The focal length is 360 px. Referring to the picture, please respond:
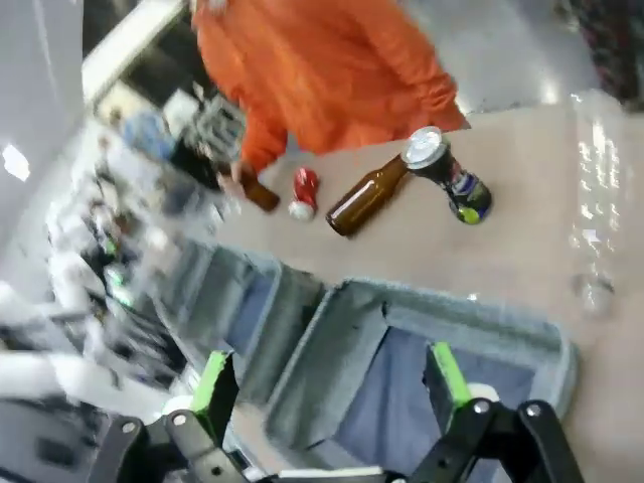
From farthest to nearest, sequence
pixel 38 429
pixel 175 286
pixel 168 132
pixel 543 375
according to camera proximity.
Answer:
1. pixel 168 132
2. pixel 38 429
3. pixel 175 286
4. pixel 543 375

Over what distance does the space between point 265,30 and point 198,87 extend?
4735 mm

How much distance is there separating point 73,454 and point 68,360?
8.175 feet

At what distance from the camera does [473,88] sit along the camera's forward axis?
6.480ft

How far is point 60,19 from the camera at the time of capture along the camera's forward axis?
1.940m

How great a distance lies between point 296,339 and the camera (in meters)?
0.517

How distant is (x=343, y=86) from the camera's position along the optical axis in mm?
733

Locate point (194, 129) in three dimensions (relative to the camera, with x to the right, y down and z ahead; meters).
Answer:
(-1.868, -1.780, 4.865)

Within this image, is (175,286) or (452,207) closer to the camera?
(452,207)

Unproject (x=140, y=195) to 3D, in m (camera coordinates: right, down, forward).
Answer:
(-1.881, -0.574, 3.391)

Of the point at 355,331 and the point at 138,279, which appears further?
the point at 138,279

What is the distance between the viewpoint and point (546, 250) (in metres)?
0.345

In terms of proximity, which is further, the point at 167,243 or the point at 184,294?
the point at 167,243

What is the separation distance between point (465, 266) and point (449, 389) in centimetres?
33.9

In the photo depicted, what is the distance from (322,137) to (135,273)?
6.714 ft

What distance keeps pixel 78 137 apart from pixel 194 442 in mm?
5781

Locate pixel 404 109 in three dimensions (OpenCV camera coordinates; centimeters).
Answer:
(18.4, -32.3, 76.9)

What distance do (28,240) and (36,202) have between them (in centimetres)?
57.7

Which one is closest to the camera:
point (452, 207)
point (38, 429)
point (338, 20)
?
point (452, 207)

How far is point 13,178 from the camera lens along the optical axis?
3265 mm

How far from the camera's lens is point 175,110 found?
15.215ft

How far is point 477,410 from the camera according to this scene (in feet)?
0.301

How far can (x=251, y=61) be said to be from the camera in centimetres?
77.2
